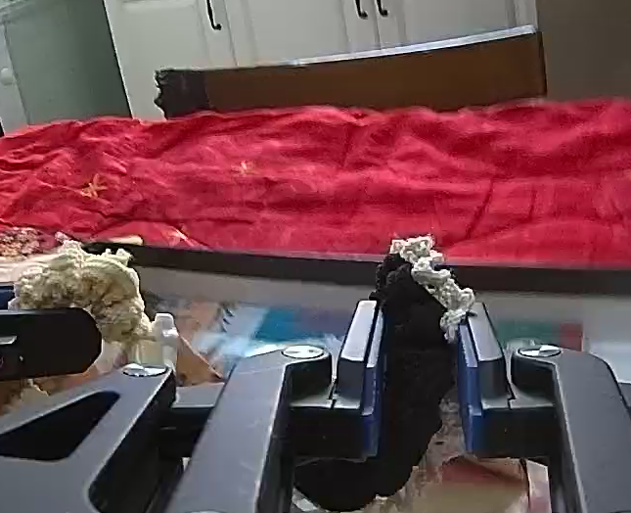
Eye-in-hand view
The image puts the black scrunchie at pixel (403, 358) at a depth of 0.132 metres.
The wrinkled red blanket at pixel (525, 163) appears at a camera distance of 0.482 metres.
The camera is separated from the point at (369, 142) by 0.553 metres.
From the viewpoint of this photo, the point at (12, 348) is 0.184 metres away.
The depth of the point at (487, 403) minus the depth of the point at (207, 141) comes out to -0.533 metres.
